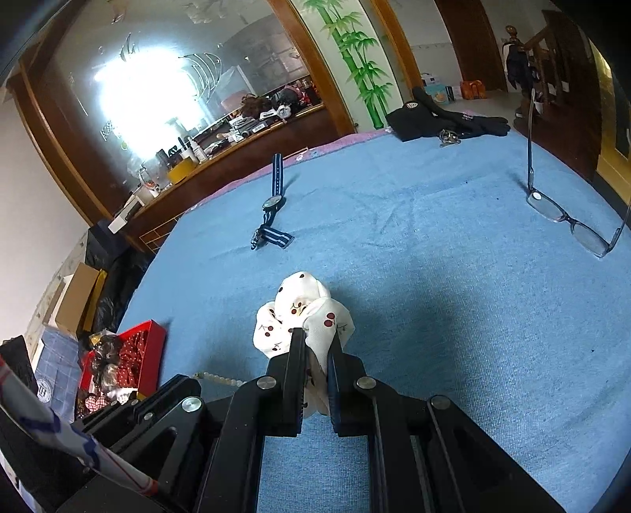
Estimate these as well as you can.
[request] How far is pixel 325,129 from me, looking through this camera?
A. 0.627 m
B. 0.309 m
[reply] A
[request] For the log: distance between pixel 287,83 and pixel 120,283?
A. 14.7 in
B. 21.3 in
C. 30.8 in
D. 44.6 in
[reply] D
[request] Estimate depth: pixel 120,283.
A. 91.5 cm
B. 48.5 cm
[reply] A
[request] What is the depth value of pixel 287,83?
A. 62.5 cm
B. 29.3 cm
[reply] A
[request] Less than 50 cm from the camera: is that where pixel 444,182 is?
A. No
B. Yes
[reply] B
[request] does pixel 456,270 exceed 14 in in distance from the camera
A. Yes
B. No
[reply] B
